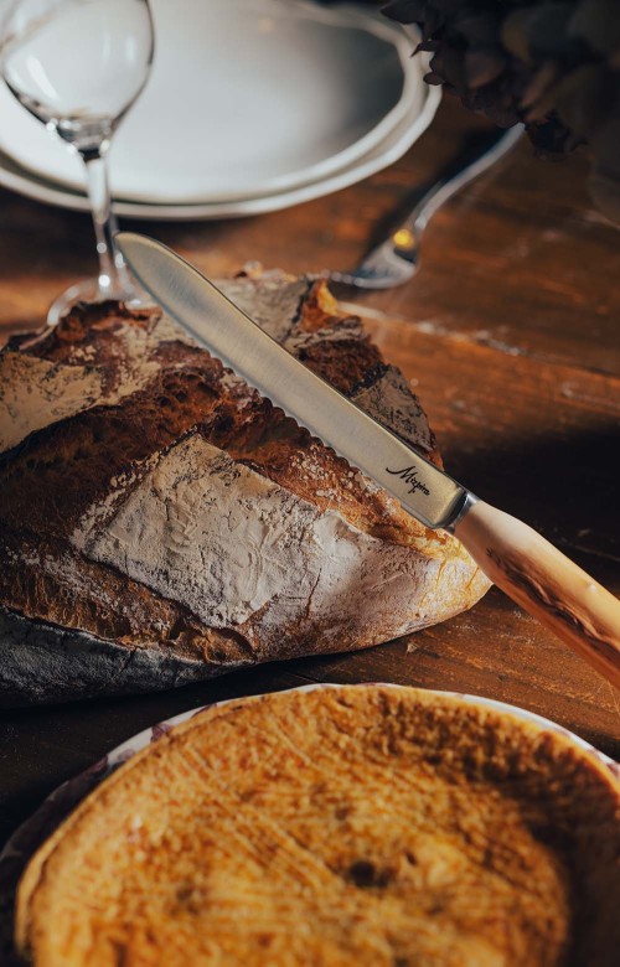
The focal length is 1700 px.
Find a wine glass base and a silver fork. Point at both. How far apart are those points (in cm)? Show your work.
Wine glass base: at (91, 296), depth ≈ 101.8 cm
Silver fork: at (412, 228), depth ≈ 104.1 cm
Gap in the image plane ≈ 19.9 cm
Depth gap = 104.1 - 101.8 = 2.3 cm
Total distance = √(gap in the image plane² + depth gap²) = √(19.9² + 2.3²) = 20.0 cm
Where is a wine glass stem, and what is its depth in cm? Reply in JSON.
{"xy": [106, 229], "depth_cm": 99.4}
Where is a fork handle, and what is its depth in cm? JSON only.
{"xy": [463, 172], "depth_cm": 109.7}
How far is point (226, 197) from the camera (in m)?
1.027
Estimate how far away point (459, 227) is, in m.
1.069
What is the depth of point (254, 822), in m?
0.694
